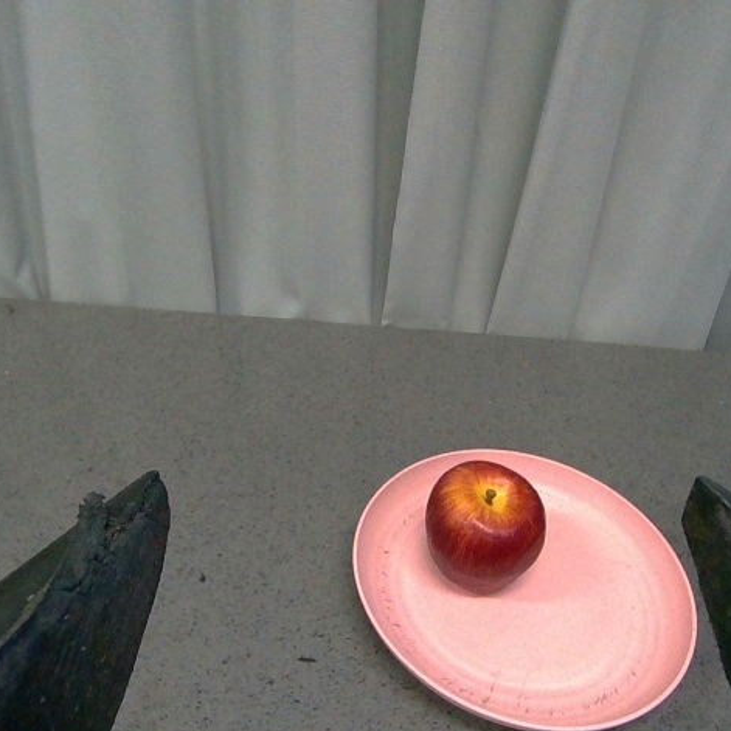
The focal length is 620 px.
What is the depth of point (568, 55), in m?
0.563
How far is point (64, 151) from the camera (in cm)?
65.5
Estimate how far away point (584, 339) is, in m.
0.748
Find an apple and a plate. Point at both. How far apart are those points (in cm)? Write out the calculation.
Apple: at (486, 523), depth ≈ 38.8 cm
Plate: at (584, 644), depth ≈ 39.4 cm
Offset in the image plane ≈ 10.2 cm
Depth offset = 39.4 - 38.8 = 0.6 cm
Straight-line distance = √(offset in the image plane² + depth offset²) = √(10.2² + 0.6²) = 10.2 cm
